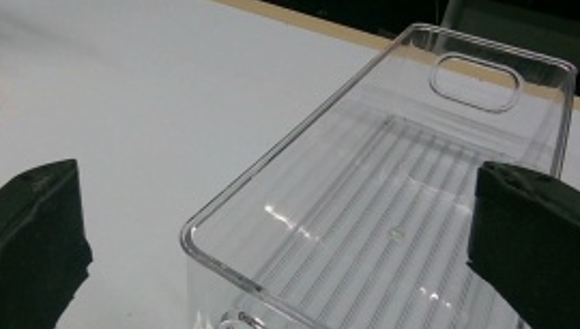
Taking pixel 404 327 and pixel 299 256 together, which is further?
pixel 299 256

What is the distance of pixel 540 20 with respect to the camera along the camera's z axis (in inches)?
61.33

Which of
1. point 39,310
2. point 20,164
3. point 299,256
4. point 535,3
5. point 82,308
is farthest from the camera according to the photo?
point 535,3

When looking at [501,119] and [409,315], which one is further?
[501,119]

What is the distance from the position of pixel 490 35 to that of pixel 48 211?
174.4 cm

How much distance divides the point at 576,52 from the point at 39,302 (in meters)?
1.759

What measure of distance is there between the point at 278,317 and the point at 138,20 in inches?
15.79

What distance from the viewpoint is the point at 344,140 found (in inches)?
10.68

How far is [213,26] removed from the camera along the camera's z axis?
47.0 centimetres

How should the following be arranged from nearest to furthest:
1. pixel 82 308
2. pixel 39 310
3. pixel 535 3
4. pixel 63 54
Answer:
pixel 39 310 < pixel 82 308 < pixel 63 54 < pixel 535 3

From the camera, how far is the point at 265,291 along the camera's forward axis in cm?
13.8

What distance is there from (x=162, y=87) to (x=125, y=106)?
0.039 meters

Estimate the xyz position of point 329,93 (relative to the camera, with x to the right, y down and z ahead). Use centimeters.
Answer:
(3.2, -5.8, 38.9)

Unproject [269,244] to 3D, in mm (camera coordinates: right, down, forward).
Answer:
(-10, 37, 221)

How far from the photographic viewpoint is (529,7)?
1665 millimetres

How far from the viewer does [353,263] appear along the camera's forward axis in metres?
0.244

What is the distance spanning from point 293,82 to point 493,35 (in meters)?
1.429

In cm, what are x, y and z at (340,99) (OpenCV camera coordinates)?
(2.4, -3.2, 23.3)

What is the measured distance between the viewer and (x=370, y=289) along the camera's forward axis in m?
0.234

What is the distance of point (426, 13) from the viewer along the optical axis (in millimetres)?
1840

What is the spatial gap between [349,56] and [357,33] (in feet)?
0.399

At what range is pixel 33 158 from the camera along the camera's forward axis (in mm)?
271
